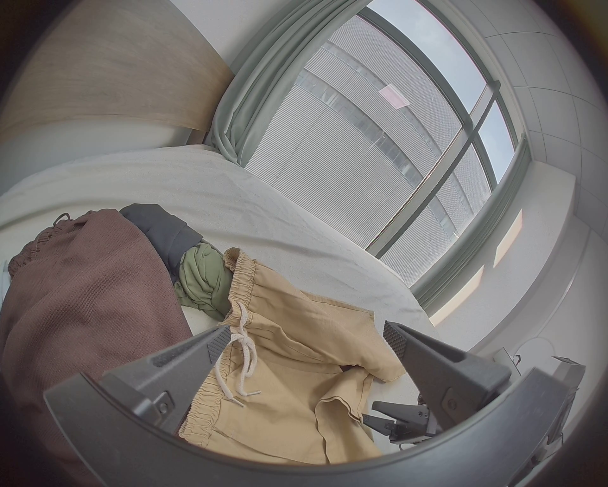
Q: Check if the point at (395, 372) is closer to camera than the point at (269, 301).
(A) No (B) Yes
A: (A)
Q: the depth at the point at (369, 237)?
(A) 60.9 cm (B) 227.9 cm (C) 94.6 cm (D) 146.8 cm
A: (D)
Q: Tell me the distance from the camera to the point at (187, 284).
(A) 19.7 cm (B) 13.9 cm
A: (A)
